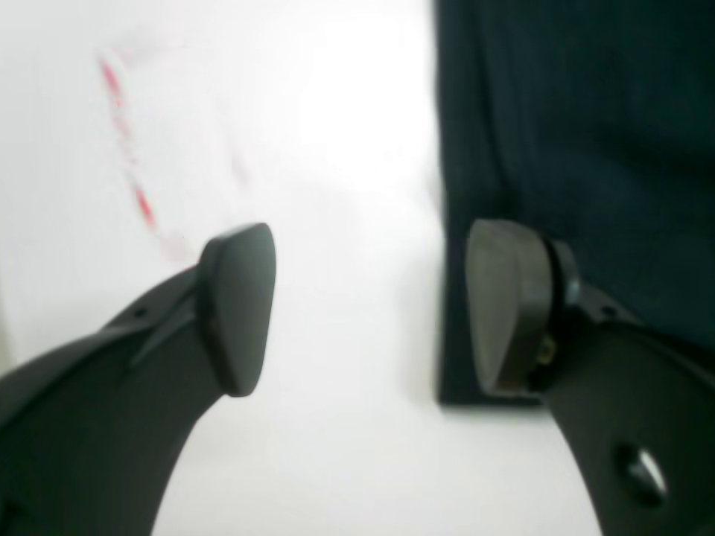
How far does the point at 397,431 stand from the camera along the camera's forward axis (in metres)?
0.227

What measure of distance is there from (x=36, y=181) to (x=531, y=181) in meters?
0.363

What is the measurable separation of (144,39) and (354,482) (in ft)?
1.070

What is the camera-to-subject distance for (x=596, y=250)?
0.621 feet

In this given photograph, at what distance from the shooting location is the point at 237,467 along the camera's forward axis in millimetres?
266

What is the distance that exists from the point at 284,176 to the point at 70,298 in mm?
200

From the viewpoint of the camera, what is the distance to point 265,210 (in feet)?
0.846

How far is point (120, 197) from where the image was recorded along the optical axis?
0.300m

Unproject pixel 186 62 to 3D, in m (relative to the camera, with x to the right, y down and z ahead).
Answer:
(-0.114, -0.137, 0.279)

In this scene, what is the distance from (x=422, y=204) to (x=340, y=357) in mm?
101

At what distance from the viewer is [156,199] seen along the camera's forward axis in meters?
0.288

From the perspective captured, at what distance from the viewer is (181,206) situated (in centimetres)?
28.1

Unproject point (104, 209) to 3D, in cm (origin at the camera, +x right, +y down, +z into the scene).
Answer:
(-18.3, -4.2, 30.5)

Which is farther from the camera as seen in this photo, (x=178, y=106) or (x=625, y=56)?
(x=178, y=106)

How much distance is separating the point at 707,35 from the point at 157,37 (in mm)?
322

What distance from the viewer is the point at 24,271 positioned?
1.101 ft

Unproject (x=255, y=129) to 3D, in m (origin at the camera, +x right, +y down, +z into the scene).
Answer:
(-0.064, -0.088, 0.261)

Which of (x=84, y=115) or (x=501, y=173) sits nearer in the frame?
(x=501, y=173)

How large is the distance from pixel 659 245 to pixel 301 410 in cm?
21.2

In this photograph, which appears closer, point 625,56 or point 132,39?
point 625,56

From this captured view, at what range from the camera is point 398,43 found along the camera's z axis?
0.229m
